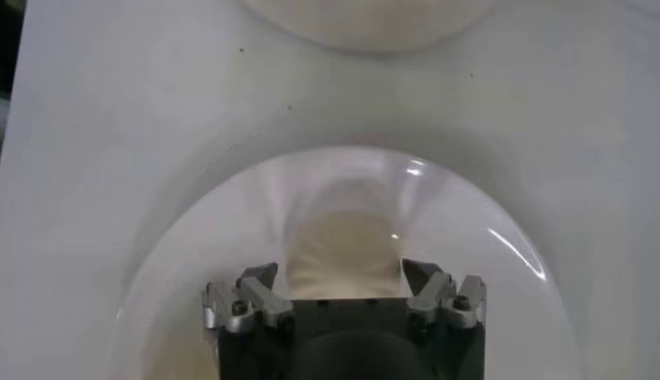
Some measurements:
The point at (140,358) is at a depth of 21.9 centimetres.
The bun at pixel (345,248) is at a depth of 24.8 centimetres.
The point at (24,183) is at a depth of 24.4 centimetres.
The point at (605,180) is at a depth of 28.4 centimetres.
The point at (216,163) is at a depth of 25.8 centimetres.
The point at (567,123) is at a depth of 28.7 centimetres.
The distance of the bun at pixel (345,248) from the point at (24,183) is about 23.8 centimetres.
The scene depth at the point at (437,216) is 25.3 centimetres.
